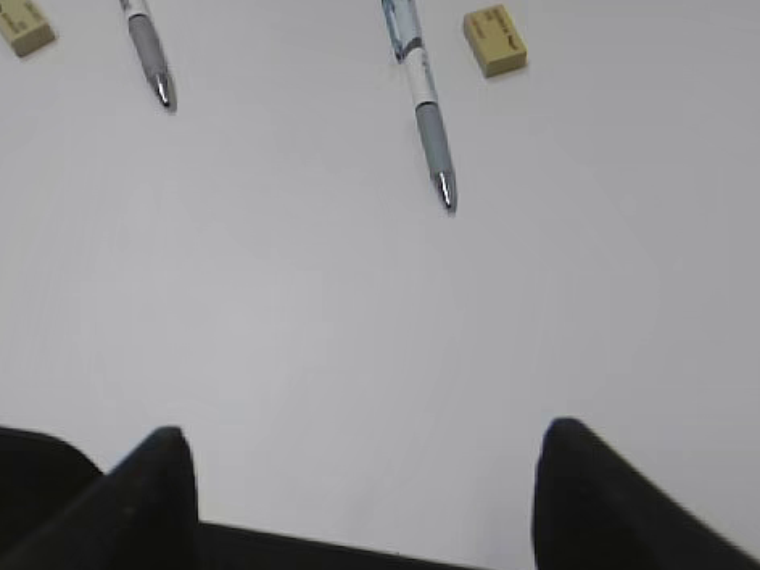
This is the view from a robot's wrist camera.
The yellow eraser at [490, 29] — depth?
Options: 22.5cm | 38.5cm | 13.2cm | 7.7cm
38.5cm
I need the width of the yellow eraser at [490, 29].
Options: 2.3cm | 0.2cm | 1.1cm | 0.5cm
2.3cm
